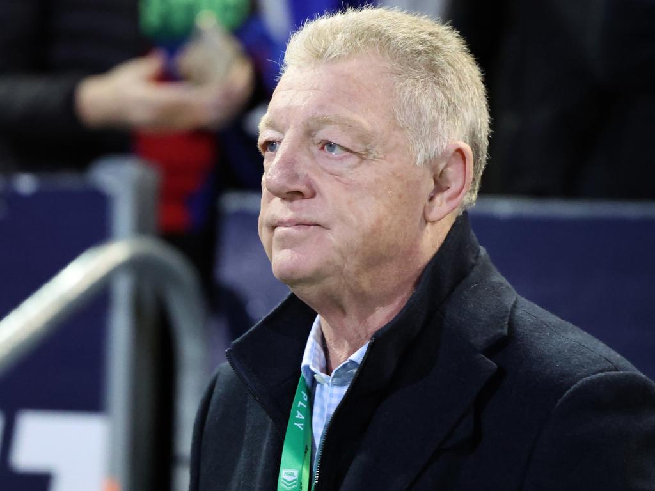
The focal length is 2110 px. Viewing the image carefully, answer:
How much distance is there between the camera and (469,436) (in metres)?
3.09

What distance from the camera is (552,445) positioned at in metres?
2.95

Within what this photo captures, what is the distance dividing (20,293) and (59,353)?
27cm

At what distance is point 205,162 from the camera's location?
722cm

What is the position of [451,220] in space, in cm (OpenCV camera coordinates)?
(21, -4, 350)

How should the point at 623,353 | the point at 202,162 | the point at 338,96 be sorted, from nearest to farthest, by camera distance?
the point at 338,96 → the point at 623,353 → the point at 202,162

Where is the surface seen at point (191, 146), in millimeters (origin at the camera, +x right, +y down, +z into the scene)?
(-464, -338, 7211)

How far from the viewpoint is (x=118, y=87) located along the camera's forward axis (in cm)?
704

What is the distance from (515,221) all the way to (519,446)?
3388 millimetres

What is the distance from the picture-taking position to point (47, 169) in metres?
7.79

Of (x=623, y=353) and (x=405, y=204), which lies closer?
(x=405, y=204)

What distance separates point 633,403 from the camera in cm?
304

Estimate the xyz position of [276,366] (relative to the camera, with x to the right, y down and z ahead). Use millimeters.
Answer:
(-84, 201, 3508)

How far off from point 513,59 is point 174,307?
4.68 ft

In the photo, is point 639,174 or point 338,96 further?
point 639,174

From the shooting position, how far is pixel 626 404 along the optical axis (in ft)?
9.91

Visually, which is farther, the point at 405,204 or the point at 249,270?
the point at 249,270

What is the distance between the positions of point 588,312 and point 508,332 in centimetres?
299

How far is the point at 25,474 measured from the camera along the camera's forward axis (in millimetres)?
6559

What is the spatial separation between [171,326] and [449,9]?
1.44 meters

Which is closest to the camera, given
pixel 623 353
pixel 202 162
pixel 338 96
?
pixel 338 96

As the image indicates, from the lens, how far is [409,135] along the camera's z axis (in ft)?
10.6

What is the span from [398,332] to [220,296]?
382cm
